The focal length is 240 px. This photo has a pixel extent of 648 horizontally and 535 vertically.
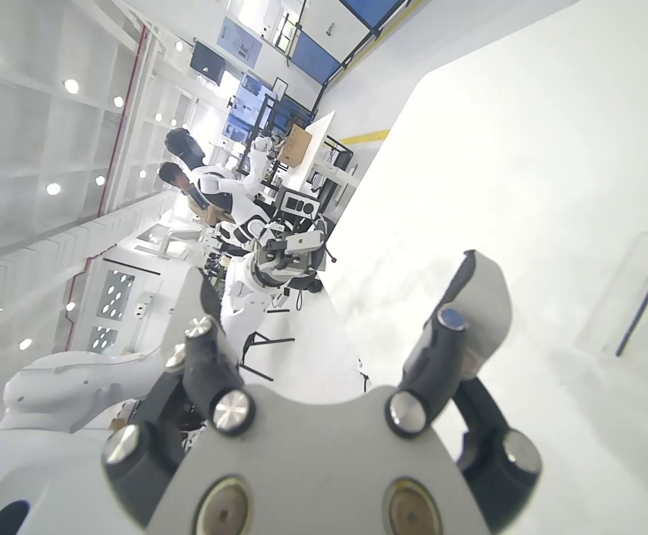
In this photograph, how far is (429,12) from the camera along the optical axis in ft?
6.40

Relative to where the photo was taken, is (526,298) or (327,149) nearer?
(526,298)

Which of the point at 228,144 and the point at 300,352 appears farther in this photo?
the point at 228,144

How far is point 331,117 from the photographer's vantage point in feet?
4.45

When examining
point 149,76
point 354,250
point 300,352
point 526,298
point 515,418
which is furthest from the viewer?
point 149,76

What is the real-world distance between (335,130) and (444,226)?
3.30 m

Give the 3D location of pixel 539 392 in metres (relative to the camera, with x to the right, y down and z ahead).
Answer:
(0.182, 0.120, 0.199)

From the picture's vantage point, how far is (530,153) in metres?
0.28

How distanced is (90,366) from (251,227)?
138.9 centimetres

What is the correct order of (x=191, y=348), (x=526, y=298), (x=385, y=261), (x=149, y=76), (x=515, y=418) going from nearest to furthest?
(x=191, y=348)
(x=515, y=418)
(x=526, y=298)
(x=385, y=261)
(x=149, y=76)

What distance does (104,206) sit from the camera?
4.33 metres

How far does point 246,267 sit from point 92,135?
221.20 inches

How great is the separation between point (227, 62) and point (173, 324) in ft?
17.39

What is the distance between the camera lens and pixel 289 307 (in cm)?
274.0

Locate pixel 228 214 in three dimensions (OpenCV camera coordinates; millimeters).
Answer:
(-776, -313, 1739)

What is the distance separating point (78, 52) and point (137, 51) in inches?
42.73

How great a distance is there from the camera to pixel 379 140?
2.02 meters

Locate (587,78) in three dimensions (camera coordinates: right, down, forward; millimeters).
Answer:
(286, -196, 254)

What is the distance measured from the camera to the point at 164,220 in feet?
16.21

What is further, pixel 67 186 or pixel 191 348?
pixel 67 186

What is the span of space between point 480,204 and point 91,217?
20.509ft

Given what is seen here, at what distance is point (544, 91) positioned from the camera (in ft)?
0.95

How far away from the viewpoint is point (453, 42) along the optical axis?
1.55 meters
